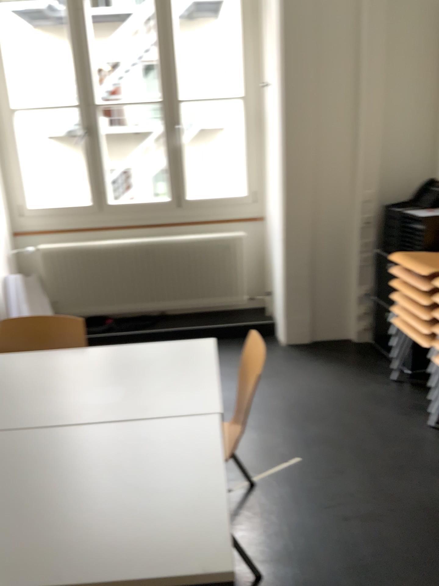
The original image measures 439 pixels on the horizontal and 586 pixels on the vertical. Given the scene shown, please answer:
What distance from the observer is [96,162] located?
12.4 feet

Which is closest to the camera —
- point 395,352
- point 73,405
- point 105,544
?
point 105,544

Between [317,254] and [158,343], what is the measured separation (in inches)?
73.6

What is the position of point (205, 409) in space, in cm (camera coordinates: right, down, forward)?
(-4, 40, 161)

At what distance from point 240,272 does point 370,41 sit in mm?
1895

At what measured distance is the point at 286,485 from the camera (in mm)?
2301

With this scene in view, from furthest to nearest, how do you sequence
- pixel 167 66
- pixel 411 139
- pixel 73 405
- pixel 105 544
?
pixel 167 66 > pixel 411 139 > pixel 73 405 > pixel 105 544

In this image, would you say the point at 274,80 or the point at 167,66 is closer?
the point at 274,80

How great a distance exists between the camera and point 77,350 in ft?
7.01

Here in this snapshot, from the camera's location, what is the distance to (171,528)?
1.13 m

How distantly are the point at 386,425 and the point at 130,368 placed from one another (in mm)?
1563

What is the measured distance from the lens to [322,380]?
3250 millimetres

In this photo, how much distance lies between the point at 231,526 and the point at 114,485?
3.28 feet

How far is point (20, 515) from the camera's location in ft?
3.95

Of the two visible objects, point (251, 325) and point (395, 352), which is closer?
point (395, 352)

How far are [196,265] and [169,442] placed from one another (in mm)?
2644

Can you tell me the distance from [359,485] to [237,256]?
7.11ft

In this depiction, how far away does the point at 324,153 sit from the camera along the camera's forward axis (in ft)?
11.2

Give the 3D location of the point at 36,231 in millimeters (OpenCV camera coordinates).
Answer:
(-1443, -438, 3904)

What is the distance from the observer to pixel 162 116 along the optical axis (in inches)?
147

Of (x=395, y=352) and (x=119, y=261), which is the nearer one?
(x=395, y=352)

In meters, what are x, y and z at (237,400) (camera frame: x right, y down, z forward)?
(0.08, 0.47, 2.02)

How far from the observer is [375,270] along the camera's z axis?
372 cm
